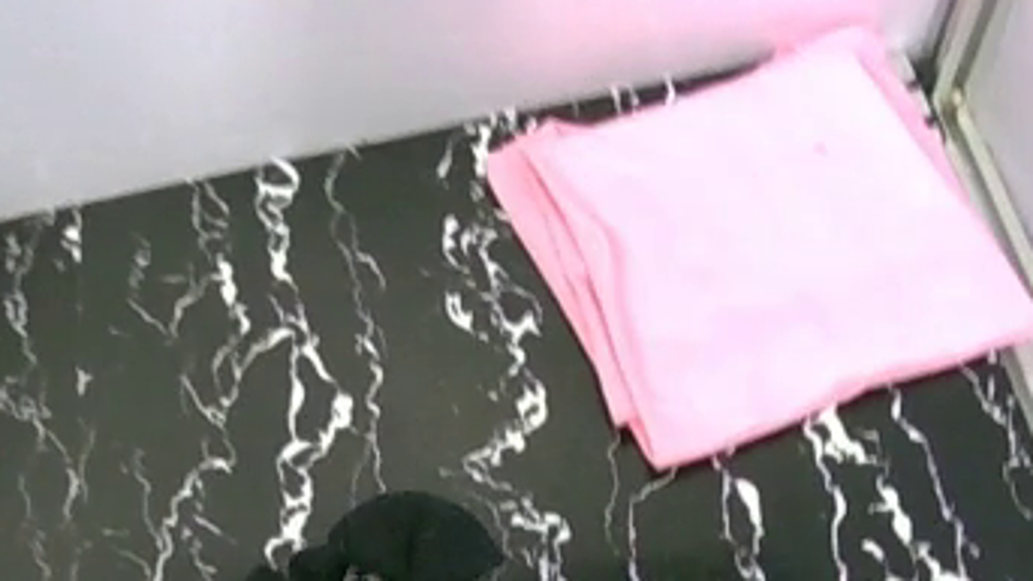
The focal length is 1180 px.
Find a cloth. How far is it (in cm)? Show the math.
Location: (760, 251)
Edges: (567, 312), (951, 170)
Apparent span = sqrt((951 - 567)^2 + (312 - 170)^2) = 409 px
Physical span: about 22.7 cm
Distance from the camera = focal length * physical span / apparent span = 1180 * 22.7 / 409 = 65.5 cm
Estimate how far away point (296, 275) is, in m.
0.707
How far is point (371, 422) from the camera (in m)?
0.657
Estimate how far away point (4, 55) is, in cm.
63.5
